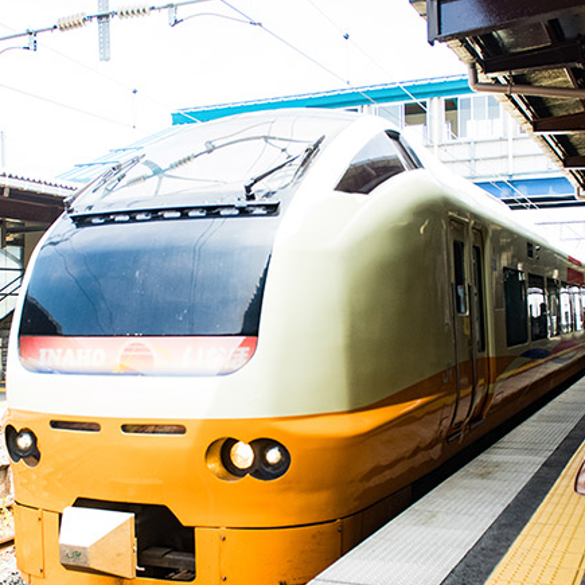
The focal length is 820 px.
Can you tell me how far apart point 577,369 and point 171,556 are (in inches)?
533

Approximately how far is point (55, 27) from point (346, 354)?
24.4ft

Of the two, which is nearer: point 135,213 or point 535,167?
point 135,213

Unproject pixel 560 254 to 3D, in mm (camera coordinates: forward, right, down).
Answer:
(11013, 3604, -506)

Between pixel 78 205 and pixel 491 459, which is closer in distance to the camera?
pixel 78 205

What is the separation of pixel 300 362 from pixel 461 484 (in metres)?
2.00

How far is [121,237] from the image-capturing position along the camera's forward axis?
14.0 ft

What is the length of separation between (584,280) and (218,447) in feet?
38.0

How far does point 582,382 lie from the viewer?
1328 centimetres

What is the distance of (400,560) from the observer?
3.66 metres

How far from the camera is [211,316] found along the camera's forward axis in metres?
3.86

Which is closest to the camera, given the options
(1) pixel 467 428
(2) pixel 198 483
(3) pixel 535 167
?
(2) pixel 198 483

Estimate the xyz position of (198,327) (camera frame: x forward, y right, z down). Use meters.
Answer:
(3.85, -0.44, 0.16)

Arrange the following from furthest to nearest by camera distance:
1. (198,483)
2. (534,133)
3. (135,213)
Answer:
(534,133), (135,213), (198,483)

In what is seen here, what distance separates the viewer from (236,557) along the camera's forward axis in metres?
3.67

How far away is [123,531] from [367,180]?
2197mm

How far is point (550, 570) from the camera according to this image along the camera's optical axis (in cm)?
351

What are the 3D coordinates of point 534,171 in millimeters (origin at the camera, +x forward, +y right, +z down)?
(23946, 7075, -3534)

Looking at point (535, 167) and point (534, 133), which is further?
point (535, 167)

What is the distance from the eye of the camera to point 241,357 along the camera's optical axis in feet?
12.2

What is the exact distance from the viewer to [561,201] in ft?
81.0

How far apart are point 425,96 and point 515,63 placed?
1969cm

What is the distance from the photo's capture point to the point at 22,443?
4179 mm
